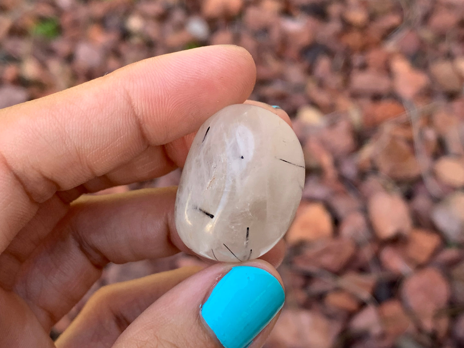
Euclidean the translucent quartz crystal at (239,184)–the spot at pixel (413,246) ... 8 centimeters
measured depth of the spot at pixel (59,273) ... 16 centimeters
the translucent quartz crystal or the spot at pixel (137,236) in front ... The translucent quartz crystal
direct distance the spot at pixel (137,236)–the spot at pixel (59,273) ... 2 centimeters
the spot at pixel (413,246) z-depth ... 19 centimeters
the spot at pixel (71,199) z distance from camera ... 16 centimeters
